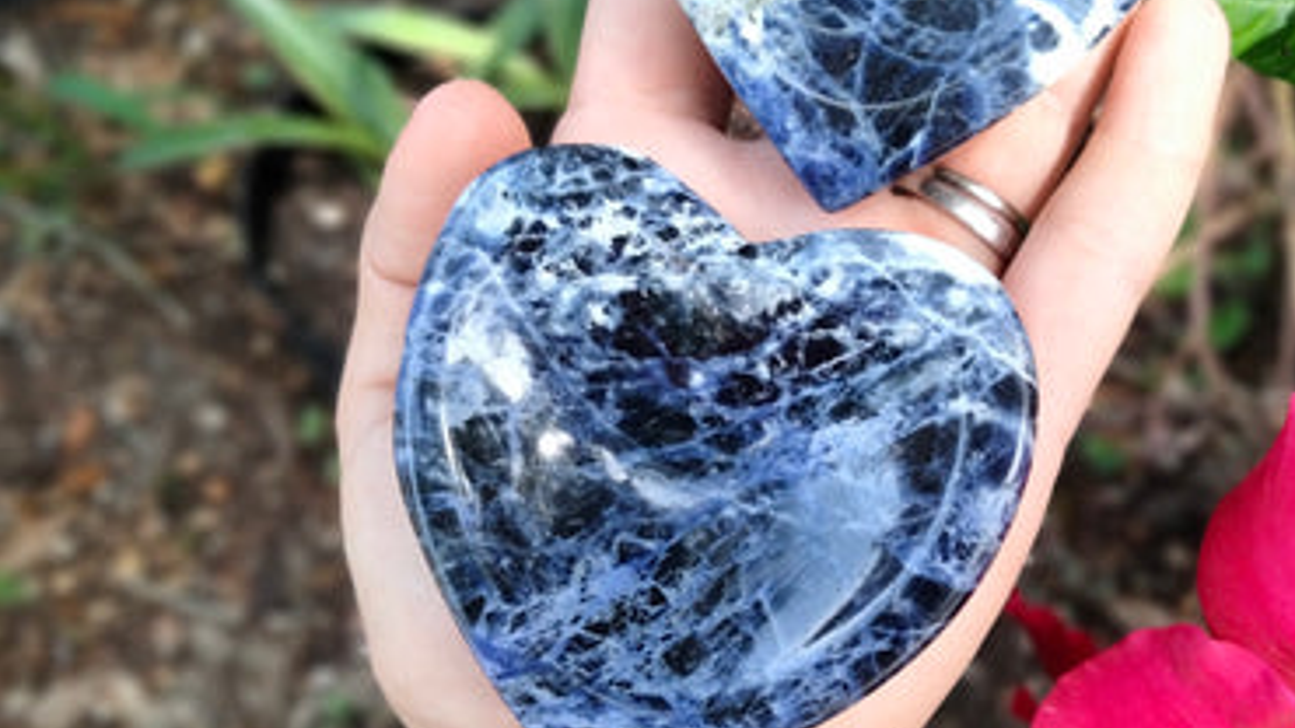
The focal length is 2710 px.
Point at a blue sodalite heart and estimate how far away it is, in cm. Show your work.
Pixel: (698, 456)
Opposite edges: (404, 379), (999, 540)
Size in pixels = √((999 - 404)² + (540 - 379)²) = 616 px
Physical size ≈ 8.3 cm
Depth = focal length · physical size / size in pixels = 2710 · 8.3 / 616 = 36.5 cm
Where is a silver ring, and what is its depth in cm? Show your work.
Pixel: (967, 208)
Opposite edges: (911, 176), (1020, 239)
Size in pixels = √((1020 - 911)² + (239 - 176)²) = 126 px
Physical size ≈ 1.8 cm
Depth = focal length · physical size / size in pixels = 2710 · 1.8 / 126 = 38.7 cm
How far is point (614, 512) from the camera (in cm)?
36.6
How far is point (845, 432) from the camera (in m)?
0.361
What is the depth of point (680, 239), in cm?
37.0
